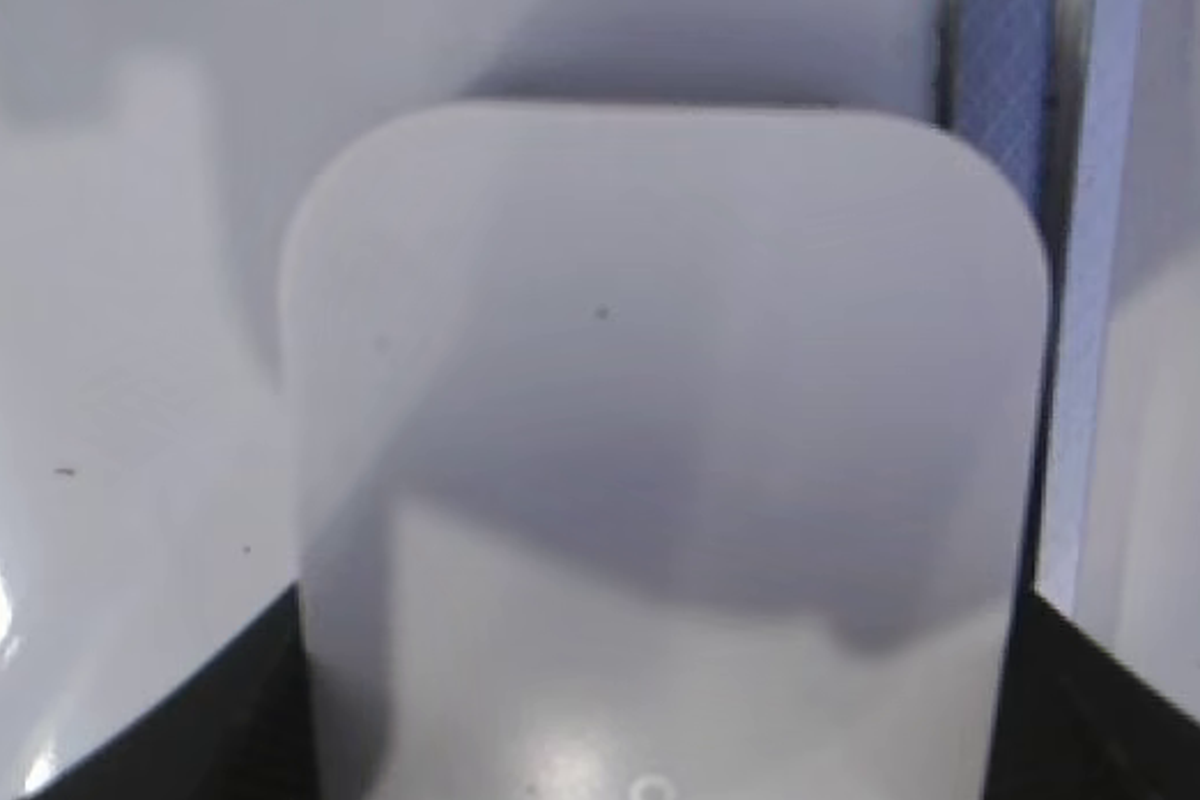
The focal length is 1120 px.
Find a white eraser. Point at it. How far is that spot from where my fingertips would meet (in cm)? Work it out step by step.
Where the fingertips would meet: at (649, 627), depth ~ 12.1 cm
White eraser: at (656, 525), depth ~ 9.6 cm
Forward = object depth - fingertip depth = 9.6 - 12.1 = -2.5 cm
Right of the fingertips ~ 0.1 cm
Down from the fingertips ~ -1.4 cm
Total distance = sqrt(forward**2 + right**2 + down**2) = sqrt((-2.5)**2 + 0.1**2 + (-1.4)**2) = 2.9 cm
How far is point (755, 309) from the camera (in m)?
0.092
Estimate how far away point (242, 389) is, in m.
0.122
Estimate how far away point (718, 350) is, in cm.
9.2
